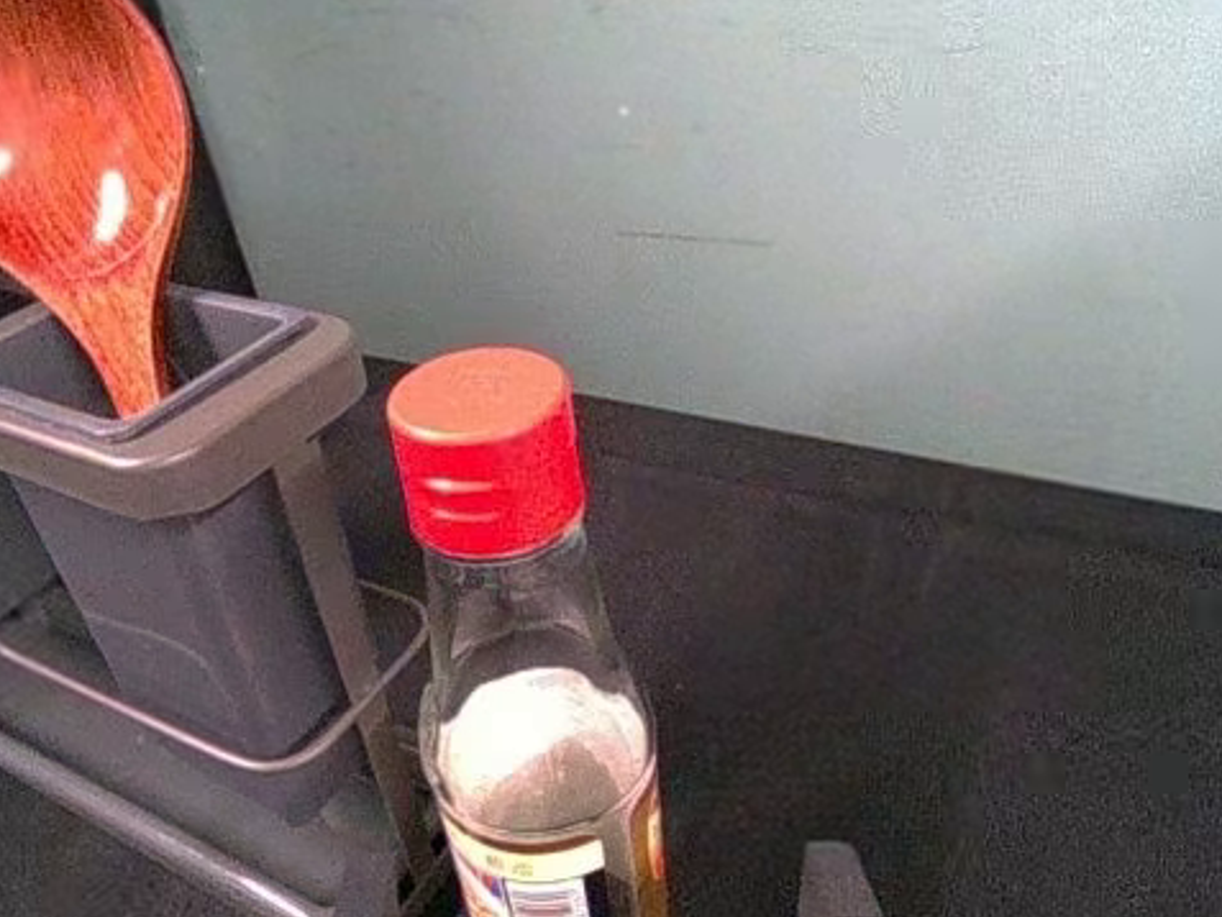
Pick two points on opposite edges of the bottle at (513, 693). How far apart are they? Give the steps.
True span ~ 4.1 cm
Endpoints: (422, 704), (636, 680)
Apparent span = sqrt((636 - 422)**2 + (704 - 680)**2) = 215 px
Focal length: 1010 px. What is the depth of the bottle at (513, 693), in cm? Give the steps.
Distance from the camera = focal length * true span / apparent span = 1010 * 4.1 / 215 = 19.3 cm
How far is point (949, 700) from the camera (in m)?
0.315
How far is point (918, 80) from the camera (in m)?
0.628
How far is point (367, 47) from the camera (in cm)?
81.6
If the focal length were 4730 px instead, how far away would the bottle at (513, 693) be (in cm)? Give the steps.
Distance from the camera = focal length * true span / apparent span = 4730 * 4.1 / 215 = 90.2 cm
